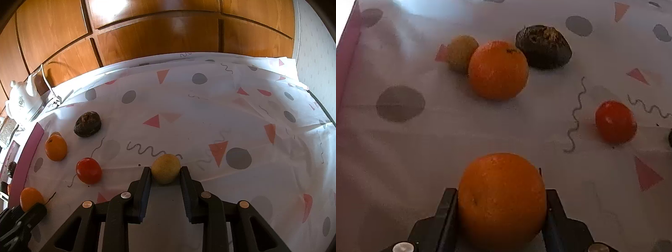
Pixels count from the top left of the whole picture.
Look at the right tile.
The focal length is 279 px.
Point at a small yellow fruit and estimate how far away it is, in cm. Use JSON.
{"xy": [462, 52], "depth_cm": 18.7}
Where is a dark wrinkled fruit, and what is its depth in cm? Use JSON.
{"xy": [543, 46], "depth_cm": 21.0}
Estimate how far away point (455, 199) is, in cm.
10.9
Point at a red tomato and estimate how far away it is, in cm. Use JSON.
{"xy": [615, 121], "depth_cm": 16.9}
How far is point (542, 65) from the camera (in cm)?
21.8
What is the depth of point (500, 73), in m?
0.167
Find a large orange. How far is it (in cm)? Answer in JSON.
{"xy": [502, 201], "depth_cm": 9.7}
